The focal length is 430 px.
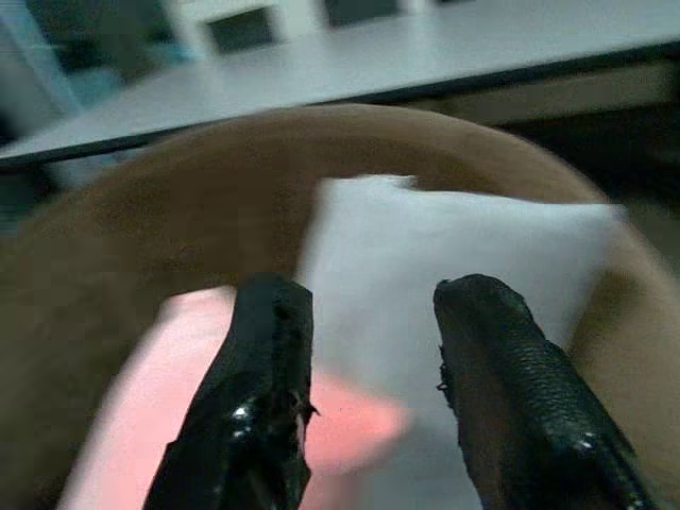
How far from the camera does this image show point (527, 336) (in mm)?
69

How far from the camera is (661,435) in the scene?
0.952 ft

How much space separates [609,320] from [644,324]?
2.4cm

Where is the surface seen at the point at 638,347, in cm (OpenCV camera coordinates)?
(21.3, 6.9, 31.2)

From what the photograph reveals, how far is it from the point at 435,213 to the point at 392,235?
0.034 m

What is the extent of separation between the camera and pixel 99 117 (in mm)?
900

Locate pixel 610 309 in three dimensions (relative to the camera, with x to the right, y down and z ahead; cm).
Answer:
(20.1, 4.3, 32.4)

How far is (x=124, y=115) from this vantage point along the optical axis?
0.866 metres

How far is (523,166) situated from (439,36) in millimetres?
458

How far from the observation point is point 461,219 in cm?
29.8

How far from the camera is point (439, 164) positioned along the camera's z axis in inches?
17.55

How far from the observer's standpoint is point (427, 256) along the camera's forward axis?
29.4 centimetres

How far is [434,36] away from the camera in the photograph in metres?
0.770

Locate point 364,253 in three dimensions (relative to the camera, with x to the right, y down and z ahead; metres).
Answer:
(0.017, 0.001, 0.327)

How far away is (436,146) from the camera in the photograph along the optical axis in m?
0.457

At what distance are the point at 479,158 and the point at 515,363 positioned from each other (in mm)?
400
